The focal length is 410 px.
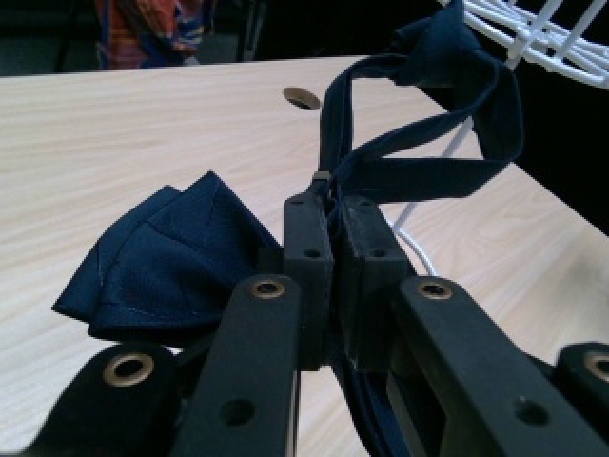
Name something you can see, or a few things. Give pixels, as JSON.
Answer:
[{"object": "bow tie", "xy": [170, 261]}]

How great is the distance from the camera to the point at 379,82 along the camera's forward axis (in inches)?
24.80

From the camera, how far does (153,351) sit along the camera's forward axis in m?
0.064

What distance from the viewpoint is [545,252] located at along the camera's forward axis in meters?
0.463

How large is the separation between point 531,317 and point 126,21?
971 millimetres

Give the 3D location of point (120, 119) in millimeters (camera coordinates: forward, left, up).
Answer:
(368, 165, 98)

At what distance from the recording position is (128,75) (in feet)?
1.370

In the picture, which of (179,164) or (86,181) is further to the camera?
(179,164)

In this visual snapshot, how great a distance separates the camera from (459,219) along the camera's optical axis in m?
0.447

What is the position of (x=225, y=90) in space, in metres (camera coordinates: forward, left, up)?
(0.463, 0.089, 0.155)

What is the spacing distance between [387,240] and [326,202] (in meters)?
0.034

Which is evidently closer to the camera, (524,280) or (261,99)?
(524,280)

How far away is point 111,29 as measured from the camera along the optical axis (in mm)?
909

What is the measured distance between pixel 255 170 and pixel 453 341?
1.104 feet

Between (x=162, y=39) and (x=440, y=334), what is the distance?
0.993 metres

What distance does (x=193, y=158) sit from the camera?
36.5 centimetres

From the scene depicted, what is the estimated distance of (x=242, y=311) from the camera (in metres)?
0.070

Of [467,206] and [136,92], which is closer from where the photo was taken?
[136,92]
